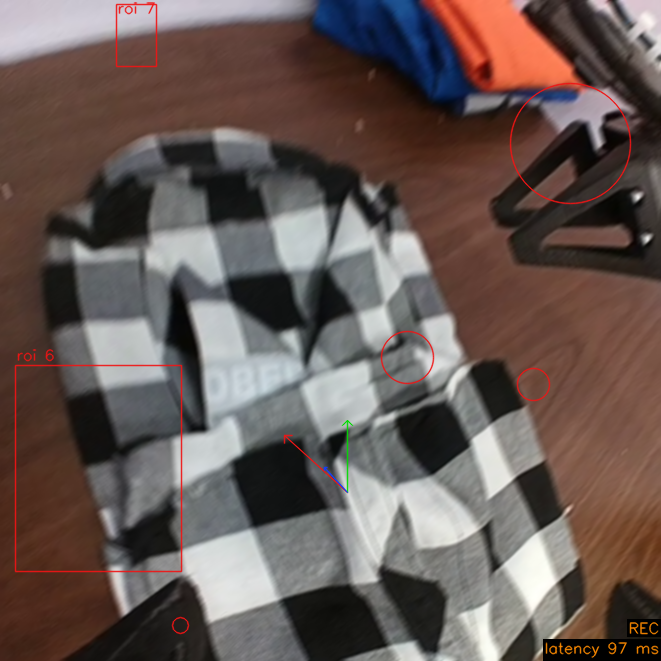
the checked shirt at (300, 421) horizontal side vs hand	left
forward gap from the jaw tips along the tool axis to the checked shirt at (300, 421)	5.7 in
